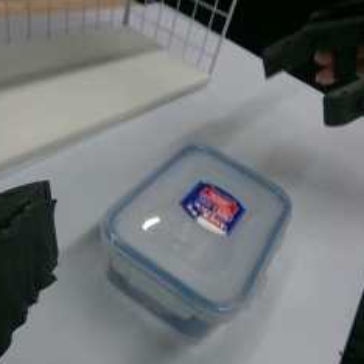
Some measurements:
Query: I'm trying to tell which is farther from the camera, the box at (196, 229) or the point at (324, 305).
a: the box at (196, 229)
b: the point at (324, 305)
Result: b: the point at (324, 305)
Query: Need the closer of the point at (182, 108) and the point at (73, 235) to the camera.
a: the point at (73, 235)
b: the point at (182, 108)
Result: a: the point at (73, 235)
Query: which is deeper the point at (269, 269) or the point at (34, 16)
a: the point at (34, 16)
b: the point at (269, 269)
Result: a: the point at (34, 16)
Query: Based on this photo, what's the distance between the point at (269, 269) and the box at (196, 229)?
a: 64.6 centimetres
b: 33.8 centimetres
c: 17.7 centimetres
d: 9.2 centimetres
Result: d: 9.2 centimetres
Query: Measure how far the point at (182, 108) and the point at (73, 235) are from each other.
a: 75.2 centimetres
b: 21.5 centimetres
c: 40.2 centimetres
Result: b: 21.5 centimetres
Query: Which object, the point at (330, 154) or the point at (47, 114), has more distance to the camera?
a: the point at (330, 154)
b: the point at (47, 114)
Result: a: the point at (330, 154)
